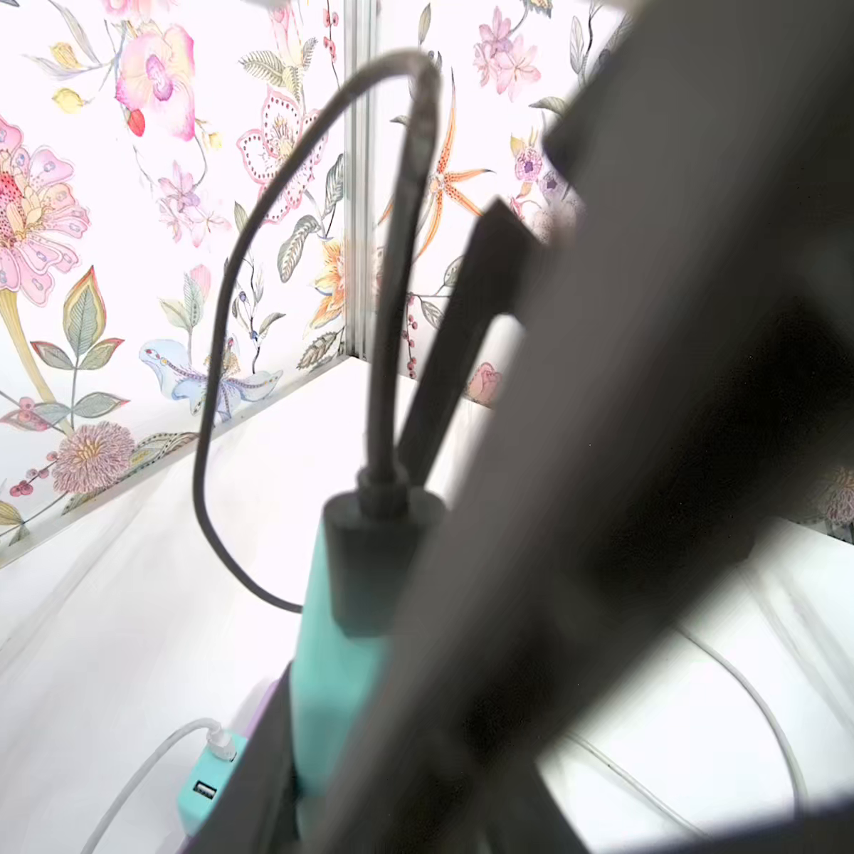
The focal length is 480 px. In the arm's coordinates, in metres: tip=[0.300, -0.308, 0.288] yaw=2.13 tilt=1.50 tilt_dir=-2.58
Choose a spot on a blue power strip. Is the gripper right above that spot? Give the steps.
Blue power strip: at (211, 772)
Where the gripper would land: (388, 687)
Gap right in the image ≈ -0.088 m
Gap up in the image ≈ 0.074 m (measured parallel to the ground, though from here the point appears below the landing spot)
Image right, in the arm's axes = (cos(yaw), sin(yaw)) = (cos(2.13), sin(2.13)) = (-0.531, 0.848)
Image up, in the arm's axes = (-sin(yaw), cos(yaw)) = (-0.848, -0.531)
Move = gap right × image right + gap up × image up = -0.088 × (-0.531, 0.848) + 0.074 × (-0.848, -0.531) = (-0.016, -0.114) m
Goal = tip + move = (0.300, -0.308) + (-0.016, -0.114) = (0.284, -0.422) m
Distance to move = √((-0.016)² + (-0.114)²) = 0.115 m
Lined up (within 0.02 m)? 0.115 ≥ 0.02, so no
